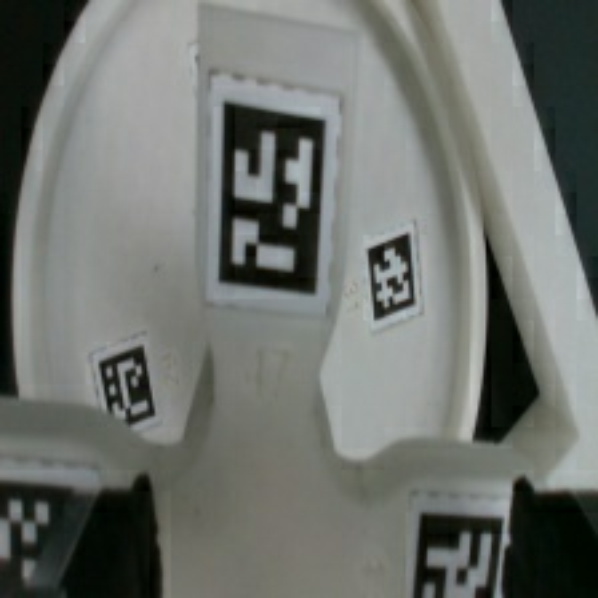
From where the picture was taken, the spot at pixel (x=500, y=481) is about 9.6 centimetres away.
The distance from the camera to the spot at pixel (x=457, y=492) is 9.4 centimetres.
The spot at pixel (x=481, y=217) has a depth from the camera of 18.4 centimetres.
The spot at pixel (x=551, y=145) appears at a camera distance of 19.7 centimetres.
Between the spot at pixel (x=20, y=444) and the spot at pixel (x=78, y=262), the more distant from the lens is the spot at pixel (x=78, y=262).
The distance between the lens and the spot at pixel (x=4, y=444) is 8.6 centimetres.
The segment joining the spot at pixel (x=78, y=262) and the spot at pixel (x=4, y=444) has a length of 10.7 centimetres.
